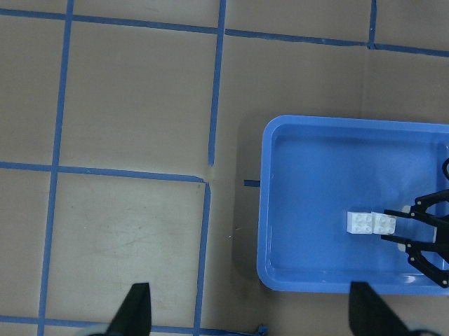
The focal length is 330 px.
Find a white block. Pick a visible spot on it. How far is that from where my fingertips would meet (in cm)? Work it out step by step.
Where the fingertips would meet: at (251, 285), depth ≈ 16.0 cm
White block: at (359, 220), depth ≈ 50.7 cm
Ahead = object depth − fingertip depth = 50.7 − 16.0 = 34.7 cm
Right of the fingertips ≈ 19.5 cm
Down from the fingertips ≈ 2.3 cm
Distance = √(ahead² + right² + down²) = √(34.7² + 19.5² + 2.3²) = 39.9 cm
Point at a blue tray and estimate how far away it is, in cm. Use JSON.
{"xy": [327, 167], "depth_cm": 52.9}
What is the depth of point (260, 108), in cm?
52.9
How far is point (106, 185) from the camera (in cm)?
51.8
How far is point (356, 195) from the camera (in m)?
0.529
